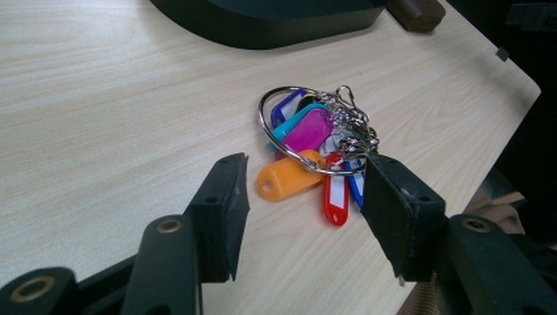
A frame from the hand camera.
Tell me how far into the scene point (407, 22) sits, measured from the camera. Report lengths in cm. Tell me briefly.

Point (407, 22) appears at a camera distance of 37.0 centimeters.

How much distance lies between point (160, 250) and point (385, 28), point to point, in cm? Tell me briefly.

The vector from point (160, 250) to point (385, 28) has a length of 38.3 centimeters.

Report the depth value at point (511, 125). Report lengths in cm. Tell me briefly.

From the viewpoint of this photo, point (511, 125) is 36.2 centimeters away.

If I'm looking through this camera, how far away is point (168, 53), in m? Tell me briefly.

The range from the camera to point (168, 53) is 0.198 meters.

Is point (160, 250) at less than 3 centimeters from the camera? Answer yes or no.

No

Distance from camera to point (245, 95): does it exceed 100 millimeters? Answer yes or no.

Yes

